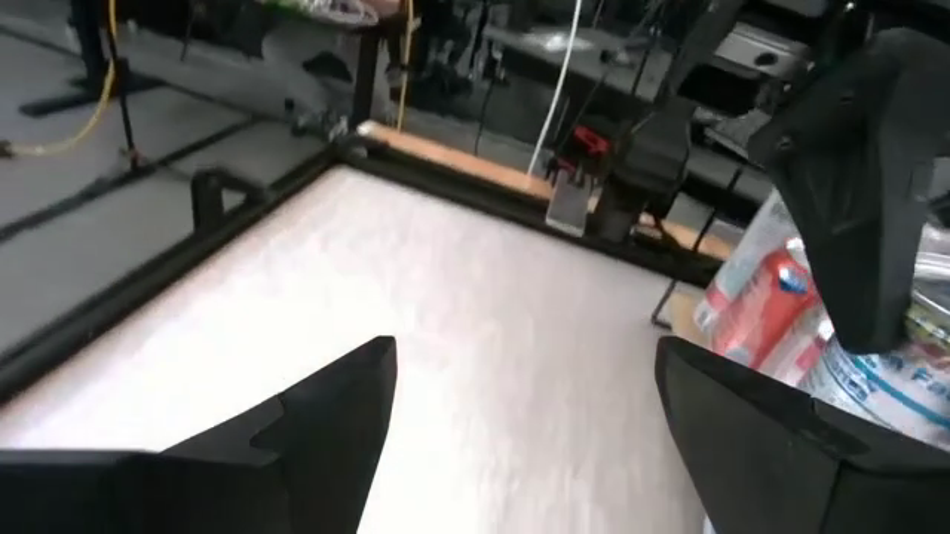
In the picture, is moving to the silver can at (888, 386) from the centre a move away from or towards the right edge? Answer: towards
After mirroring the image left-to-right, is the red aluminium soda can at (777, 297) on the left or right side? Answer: left
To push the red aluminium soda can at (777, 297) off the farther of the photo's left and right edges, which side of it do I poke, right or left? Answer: right
